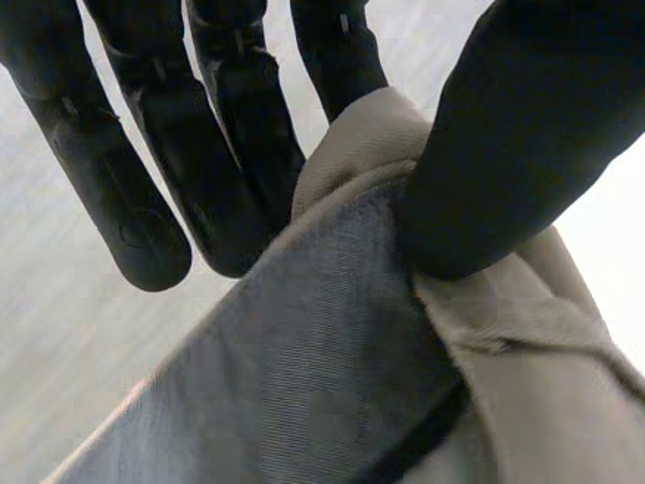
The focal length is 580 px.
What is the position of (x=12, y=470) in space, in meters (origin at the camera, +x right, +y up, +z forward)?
(-0.260, -0.192, 0.465)

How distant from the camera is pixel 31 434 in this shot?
474 millimetres

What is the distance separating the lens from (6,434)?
46.8 centimetres

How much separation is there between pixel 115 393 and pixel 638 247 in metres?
0.45

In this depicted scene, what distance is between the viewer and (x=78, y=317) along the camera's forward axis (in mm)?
501

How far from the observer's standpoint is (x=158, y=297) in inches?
20.76

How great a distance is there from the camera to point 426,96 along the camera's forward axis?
2.182 ft

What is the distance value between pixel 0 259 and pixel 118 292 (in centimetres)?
10.0

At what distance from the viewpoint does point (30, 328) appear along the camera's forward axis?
0.49 meters

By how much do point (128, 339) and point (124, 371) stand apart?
0.03 m

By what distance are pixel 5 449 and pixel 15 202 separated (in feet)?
0.69

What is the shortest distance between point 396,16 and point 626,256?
373mm

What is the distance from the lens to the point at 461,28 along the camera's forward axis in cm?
69.5

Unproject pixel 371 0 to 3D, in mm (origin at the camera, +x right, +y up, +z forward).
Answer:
(54, 266, 655)

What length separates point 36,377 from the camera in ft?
1.58

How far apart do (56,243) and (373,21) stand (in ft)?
1.33

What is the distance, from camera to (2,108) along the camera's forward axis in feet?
1.65

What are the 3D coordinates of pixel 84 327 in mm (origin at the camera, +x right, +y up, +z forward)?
(-210, -76, 501)
